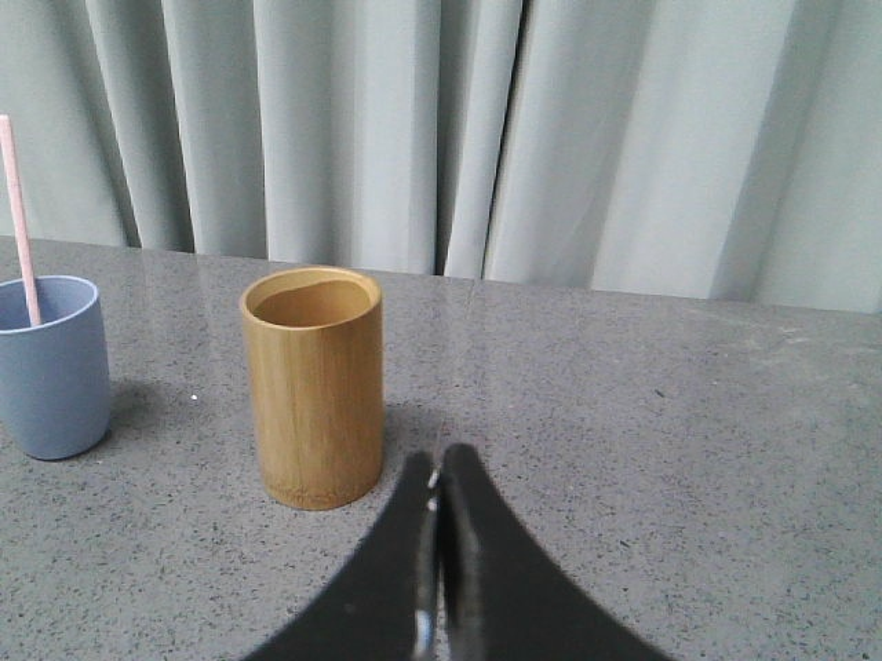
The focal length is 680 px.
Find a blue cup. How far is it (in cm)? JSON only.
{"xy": [53, 364], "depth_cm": 40.8}
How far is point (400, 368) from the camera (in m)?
0.564
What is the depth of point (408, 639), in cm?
6.3
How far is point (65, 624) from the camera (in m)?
0.340
